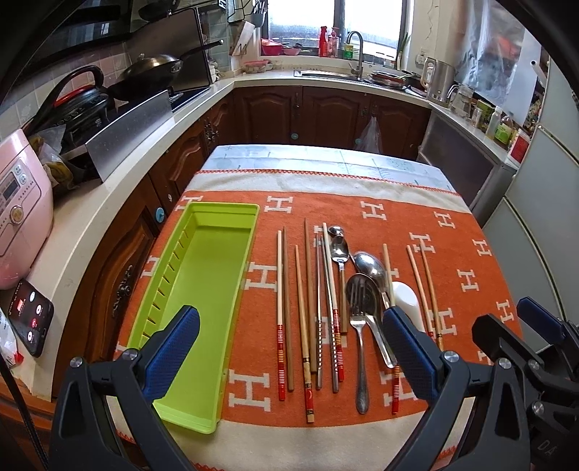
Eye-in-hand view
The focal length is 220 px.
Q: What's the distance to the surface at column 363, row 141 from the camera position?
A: 110 cm
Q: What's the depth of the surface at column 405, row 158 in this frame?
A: 117 cm
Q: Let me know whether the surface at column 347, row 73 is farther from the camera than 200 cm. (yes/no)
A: No
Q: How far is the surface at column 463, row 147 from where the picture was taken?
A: 70 cm
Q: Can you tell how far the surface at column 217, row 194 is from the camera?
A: 41 cm
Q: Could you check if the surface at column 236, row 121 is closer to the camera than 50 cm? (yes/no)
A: No
